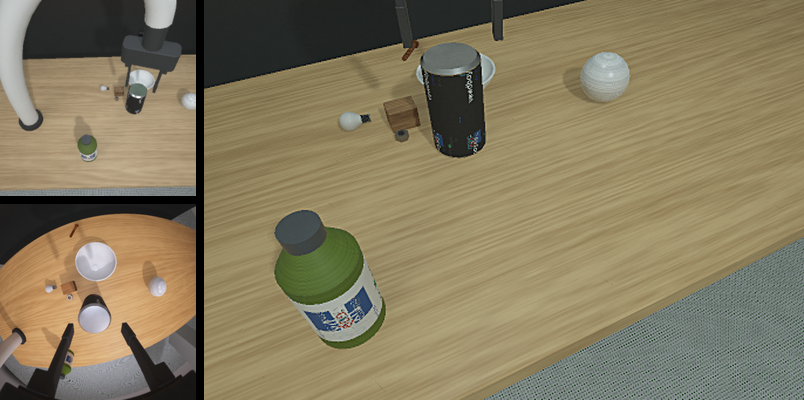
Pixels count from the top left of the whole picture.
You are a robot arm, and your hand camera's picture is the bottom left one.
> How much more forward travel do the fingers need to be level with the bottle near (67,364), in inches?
2.4 in.
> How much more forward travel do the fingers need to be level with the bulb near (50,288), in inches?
4.7 in.
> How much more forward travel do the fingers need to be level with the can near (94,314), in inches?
0.8 in.
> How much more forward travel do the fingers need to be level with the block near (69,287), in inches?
4.4 in.
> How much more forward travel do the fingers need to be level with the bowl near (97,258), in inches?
5.5 in.
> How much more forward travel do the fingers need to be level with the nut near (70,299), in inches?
5.3 in.
